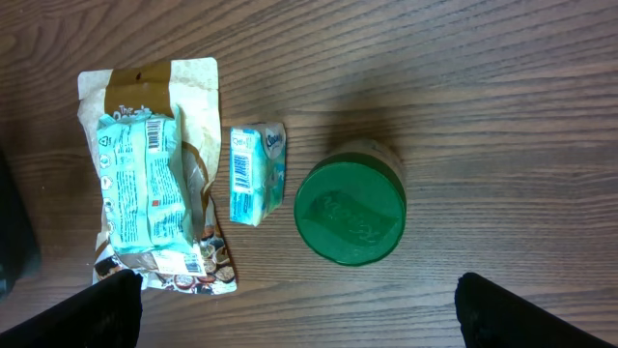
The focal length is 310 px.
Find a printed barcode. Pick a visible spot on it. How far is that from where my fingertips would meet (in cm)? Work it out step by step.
Where the fingertips would meet: pixel (305, 287), depth ~ 9.5 cm
Printed barcode: pixel (153, 124), depth ~ 26.5 cm
Forward = object depth - fingertip depth = 26.5 - 9.5 = 17.0 cm
Right of the fingertips ~ -13.0 cm
Down from the fingertips ~ -7.6 cm
Total distance = sqrt(forward**2 + right**2 + down**2) = sqrt(17.0**2 + (-13.0)**2 + (-7.6)**2) = 22.7 cm
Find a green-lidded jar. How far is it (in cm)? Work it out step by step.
Location: (351, 194)
Edges: (294, 209), (405, 197)
Apparent size = sqrt((405 - 294)**2 + (209 - 197)**2) = 112 px
Physical size ~ 6.4 cm
Depth = focal length * physical size / apparent size = 310 * 6.4 / 112 = 17.7 cm
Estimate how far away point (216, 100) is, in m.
0.271
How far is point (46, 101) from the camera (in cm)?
33.2
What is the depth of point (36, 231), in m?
0.392
